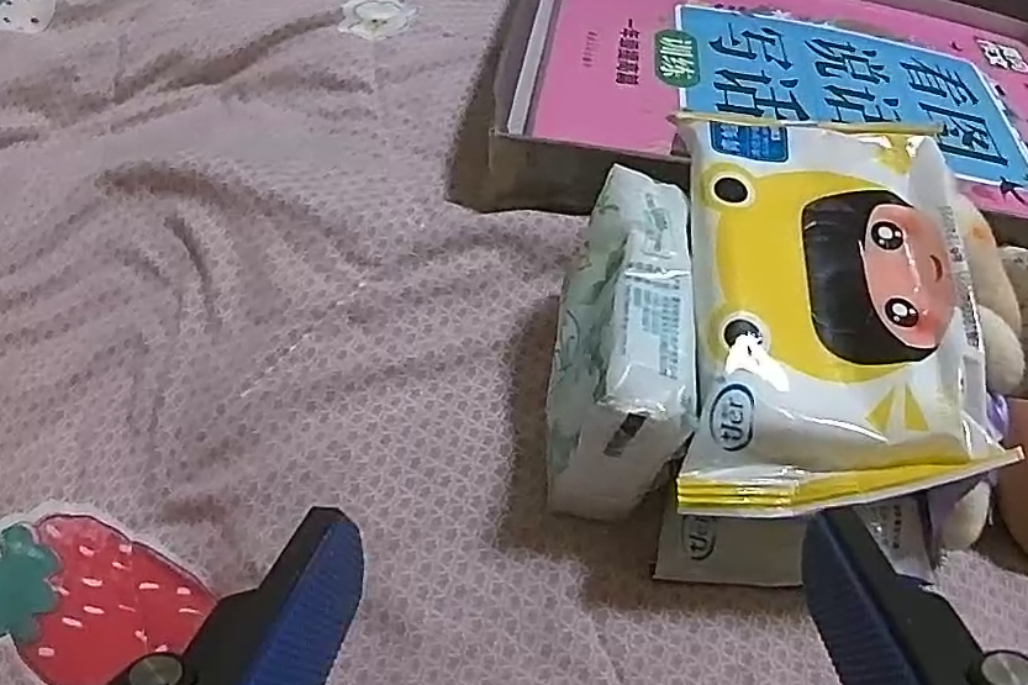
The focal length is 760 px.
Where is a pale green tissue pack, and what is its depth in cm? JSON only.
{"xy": [622, 343], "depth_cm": 16.1}
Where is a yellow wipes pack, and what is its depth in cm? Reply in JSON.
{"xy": [828, 321], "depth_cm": 17.1}
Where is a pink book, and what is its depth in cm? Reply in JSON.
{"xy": [599, 35], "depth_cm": 33.2}
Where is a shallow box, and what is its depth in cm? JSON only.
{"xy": [531, 46], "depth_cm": 30.1}
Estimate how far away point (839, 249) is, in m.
0.183
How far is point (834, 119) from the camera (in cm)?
30.6
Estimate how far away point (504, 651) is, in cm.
16.8
